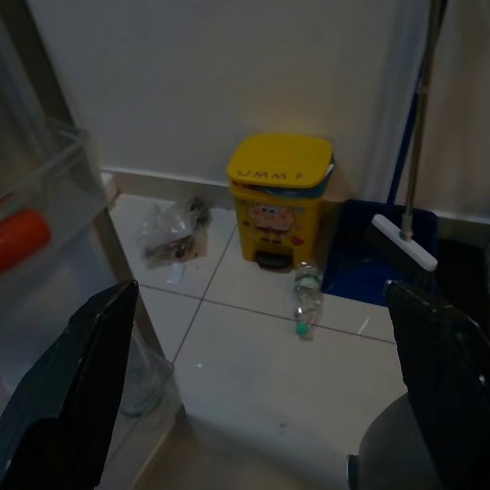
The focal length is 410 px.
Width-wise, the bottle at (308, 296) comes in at 6.6 centimeters.
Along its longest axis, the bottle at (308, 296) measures 19.9 centimeters.
